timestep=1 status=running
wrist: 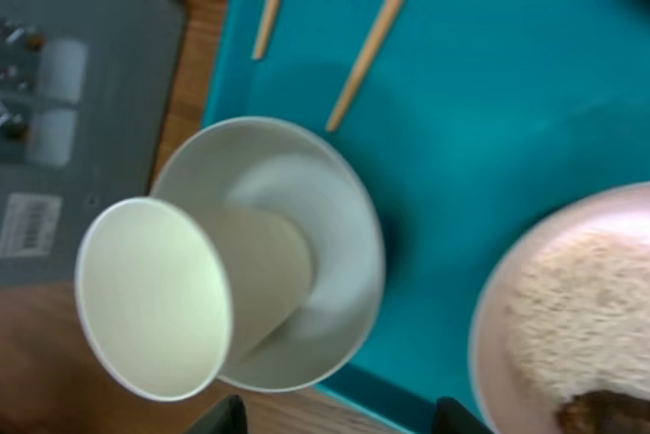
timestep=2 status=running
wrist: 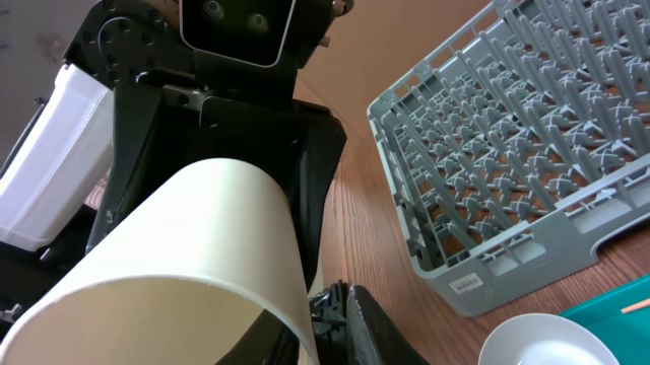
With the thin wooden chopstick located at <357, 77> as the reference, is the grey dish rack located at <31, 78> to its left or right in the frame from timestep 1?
Left
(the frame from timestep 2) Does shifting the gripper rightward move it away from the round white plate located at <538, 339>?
No
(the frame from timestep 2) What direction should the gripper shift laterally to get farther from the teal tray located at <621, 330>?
Left
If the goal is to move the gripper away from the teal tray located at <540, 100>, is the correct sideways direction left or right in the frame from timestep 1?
Left
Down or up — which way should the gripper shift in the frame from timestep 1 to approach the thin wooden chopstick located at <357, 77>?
Up
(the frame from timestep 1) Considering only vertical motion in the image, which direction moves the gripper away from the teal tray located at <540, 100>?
Down
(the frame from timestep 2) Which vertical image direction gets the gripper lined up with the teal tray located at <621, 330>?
Down
